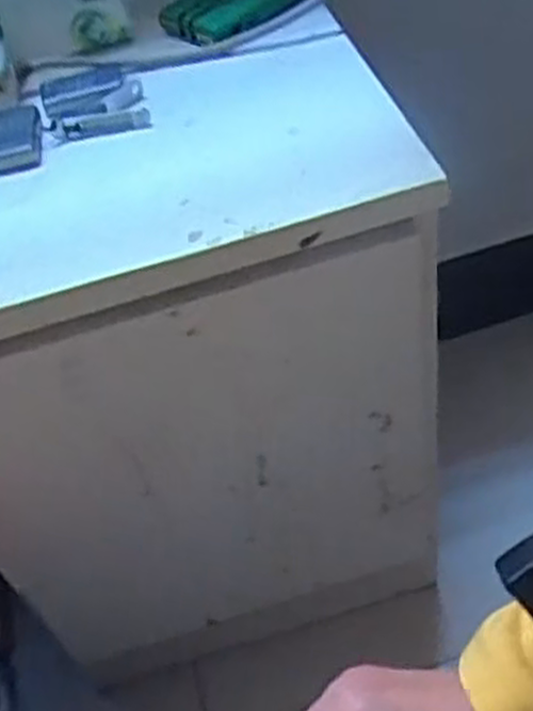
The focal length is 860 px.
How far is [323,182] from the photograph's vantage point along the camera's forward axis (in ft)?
1.672

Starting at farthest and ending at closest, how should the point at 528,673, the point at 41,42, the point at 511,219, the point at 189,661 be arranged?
the point at 511,219
the point at 189,661
the point at 41,42
the point at 528,673

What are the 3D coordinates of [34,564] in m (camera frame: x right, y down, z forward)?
(-0.175, 0.158, 0.640)

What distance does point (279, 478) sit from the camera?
0.637 m

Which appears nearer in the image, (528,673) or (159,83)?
(528,673)

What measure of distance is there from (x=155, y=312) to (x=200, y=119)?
14.9 centimetres

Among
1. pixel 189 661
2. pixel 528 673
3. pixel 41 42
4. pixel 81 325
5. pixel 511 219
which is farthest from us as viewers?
pixel 511 219

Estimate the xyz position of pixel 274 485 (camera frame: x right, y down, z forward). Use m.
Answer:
(0.006, 0.099, 0.642)

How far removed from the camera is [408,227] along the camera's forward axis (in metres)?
0.522

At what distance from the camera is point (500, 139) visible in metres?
0.871

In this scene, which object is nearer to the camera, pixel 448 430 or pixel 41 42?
pixel 41 42

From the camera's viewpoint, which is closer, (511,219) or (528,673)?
(528,673)

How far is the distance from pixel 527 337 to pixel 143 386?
0.694 meters

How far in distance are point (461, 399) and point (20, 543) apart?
601 millimetres

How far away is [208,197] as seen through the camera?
1.704 ft

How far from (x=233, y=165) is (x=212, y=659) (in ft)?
1.749

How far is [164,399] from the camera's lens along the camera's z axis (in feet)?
1.832

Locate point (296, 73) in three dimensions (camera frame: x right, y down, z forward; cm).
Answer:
(2.1, -18.6, 60.0)

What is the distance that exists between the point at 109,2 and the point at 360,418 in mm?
343

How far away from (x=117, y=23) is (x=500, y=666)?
1.723ft

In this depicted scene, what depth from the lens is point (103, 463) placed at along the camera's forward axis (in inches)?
23.18

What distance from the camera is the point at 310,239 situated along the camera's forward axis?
1.656 feet

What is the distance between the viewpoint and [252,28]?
0.623 m
